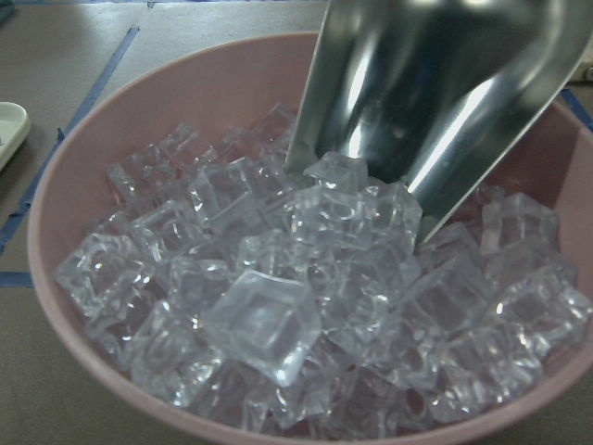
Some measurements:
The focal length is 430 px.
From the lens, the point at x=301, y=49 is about 225 millimeters away.
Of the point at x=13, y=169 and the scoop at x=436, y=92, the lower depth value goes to the scoop at x=436, y=92.
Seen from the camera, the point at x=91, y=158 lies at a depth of 173 millimeters.
